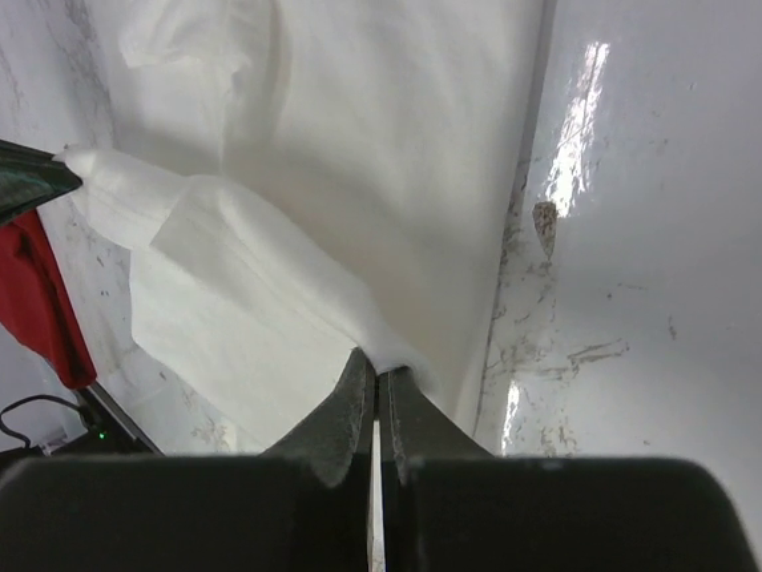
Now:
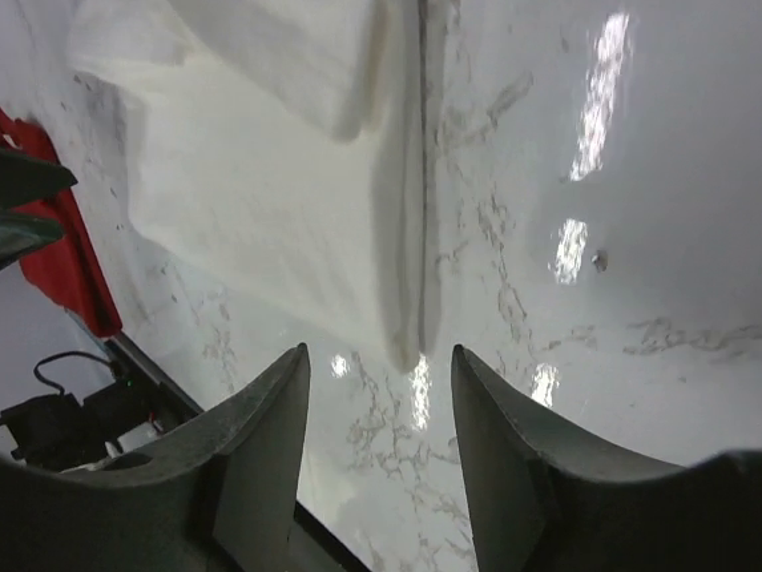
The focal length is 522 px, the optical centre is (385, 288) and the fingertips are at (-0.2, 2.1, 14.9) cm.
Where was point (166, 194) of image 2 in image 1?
[176, 327]
